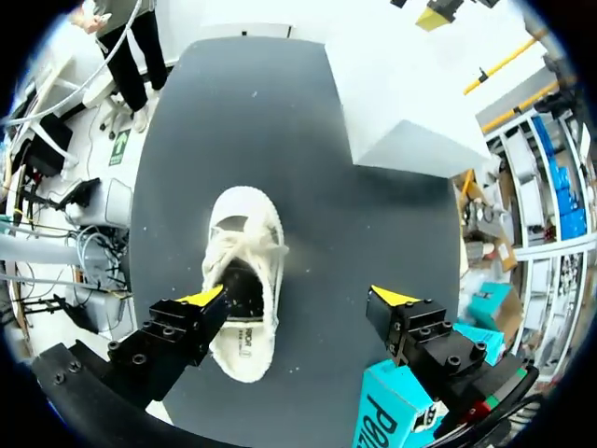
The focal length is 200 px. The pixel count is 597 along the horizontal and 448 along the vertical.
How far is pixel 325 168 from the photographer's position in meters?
0.313

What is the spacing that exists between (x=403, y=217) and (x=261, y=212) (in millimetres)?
263

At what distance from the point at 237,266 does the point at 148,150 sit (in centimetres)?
26.9

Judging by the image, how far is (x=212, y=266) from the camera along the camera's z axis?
0.614 ft

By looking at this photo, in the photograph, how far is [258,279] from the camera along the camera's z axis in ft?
0.651

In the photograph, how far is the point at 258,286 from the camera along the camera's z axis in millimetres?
199

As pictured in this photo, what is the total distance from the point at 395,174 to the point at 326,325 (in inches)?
11.85

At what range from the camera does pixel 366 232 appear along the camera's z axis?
0.312m

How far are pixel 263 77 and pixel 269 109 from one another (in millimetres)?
98

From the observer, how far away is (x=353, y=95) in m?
0.294

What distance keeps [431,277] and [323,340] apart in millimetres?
254

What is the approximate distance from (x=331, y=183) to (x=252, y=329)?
25.0cm

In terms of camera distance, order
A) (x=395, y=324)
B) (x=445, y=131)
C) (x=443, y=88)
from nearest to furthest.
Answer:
(x=395, y=324), (x=445, y=131), (x=443, y=88)

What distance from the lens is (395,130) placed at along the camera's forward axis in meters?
0.215

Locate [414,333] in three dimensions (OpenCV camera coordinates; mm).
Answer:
(43, 42, 55)

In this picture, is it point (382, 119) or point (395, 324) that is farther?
point (382, 119)

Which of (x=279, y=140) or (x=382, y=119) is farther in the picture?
(x=279, y=140)

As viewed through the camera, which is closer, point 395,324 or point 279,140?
point 395,324

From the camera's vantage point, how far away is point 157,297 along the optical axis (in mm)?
226

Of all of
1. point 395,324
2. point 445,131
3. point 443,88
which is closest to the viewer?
point 395,324

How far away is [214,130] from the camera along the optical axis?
11.19 inches

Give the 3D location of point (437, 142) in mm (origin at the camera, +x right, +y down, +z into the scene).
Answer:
(210, -119, 227)

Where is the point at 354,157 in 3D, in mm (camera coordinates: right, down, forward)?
(96, -110, 320)
